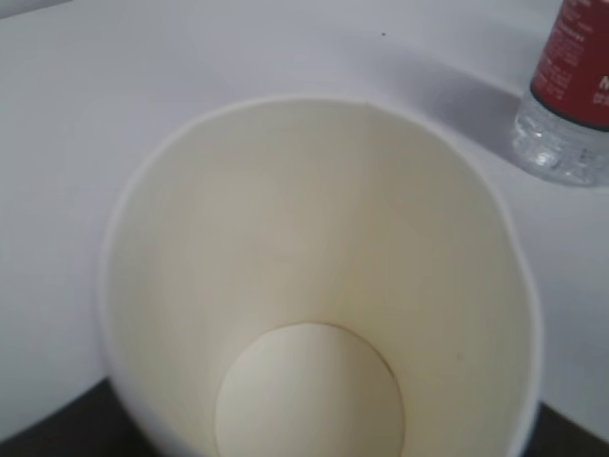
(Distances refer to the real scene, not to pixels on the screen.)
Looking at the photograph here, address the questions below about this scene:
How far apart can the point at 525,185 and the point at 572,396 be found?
0.104 metres

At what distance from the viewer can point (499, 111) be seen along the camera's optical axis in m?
0.267

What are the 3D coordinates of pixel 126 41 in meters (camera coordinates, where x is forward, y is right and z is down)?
(0.328, -0.124, -0.119)

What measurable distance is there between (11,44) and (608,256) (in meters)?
0.375

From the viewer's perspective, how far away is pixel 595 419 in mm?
148

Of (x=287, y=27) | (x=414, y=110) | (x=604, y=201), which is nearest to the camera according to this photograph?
(x=604, y=201)

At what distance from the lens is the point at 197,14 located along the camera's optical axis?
0.360 metres

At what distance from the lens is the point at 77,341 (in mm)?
165

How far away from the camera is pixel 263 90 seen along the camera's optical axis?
0.931 ft

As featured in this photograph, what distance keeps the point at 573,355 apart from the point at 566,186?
0.306 ft

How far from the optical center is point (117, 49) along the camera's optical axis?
1.049 feet

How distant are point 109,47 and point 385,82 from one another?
0.188 m

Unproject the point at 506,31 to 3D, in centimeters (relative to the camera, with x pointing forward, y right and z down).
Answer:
(33.9, 14.5, -13.0)

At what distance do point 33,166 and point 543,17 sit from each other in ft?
1.182

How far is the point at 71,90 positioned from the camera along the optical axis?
0.922 ft

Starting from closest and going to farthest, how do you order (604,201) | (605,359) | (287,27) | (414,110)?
(605,359) → (604,201) → (414,110) → (287,27)

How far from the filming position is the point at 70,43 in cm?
32.5

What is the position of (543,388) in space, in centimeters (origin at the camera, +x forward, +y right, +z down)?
(15.5, 7.8, 5.8)

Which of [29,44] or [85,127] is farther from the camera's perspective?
[29,44]

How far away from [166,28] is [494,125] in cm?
23.8

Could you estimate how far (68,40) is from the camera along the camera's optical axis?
327 mm

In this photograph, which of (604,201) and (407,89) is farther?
(407,89)
